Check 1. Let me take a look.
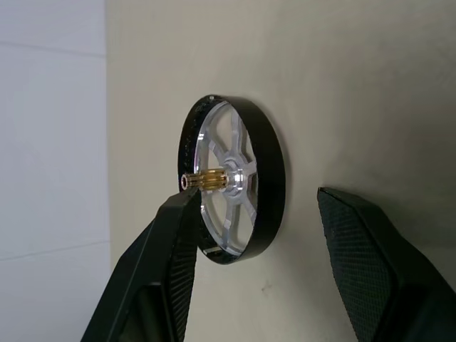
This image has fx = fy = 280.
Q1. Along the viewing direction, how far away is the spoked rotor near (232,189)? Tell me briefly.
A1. Close to 15.6 cm.

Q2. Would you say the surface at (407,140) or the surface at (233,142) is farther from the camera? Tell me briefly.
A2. The surface at (233,142), by depth.

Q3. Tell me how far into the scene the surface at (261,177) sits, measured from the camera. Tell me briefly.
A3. I'd estimate 12.0 cm.

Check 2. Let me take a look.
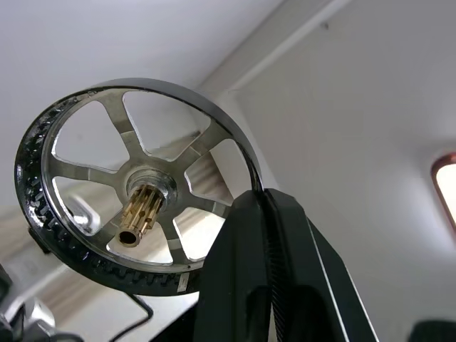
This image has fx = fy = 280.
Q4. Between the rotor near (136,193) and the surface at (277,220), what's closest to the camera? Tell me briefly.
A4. Going with the surface at (277,220).

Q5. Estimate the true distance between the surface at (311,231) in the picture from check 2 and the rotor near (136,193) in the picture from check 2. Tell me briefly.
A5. It comes to 7.0 cm.

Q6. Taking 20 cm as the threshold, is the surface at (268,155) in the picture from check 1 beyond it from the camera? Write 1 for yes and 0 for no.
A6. 0

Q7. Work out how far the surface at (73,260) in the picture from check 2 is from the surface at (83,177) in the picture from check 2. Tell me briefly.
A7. About 4.1 cm, straight-line.

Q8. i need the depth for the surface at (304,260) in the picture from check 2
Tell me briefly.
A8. Close to 6.3 cm.

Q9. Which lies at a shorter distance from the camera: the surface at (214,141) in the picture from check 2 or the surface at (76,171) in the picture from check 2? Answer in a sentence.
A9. The surface at (214,141) in the picture from check 2 is in front.

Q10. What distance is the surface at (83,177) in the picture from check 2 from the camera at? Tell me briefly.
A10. Approximately 12.1 cm.

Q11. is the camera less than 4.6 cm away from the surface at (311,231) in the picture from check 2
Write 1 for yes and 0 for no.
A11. 0

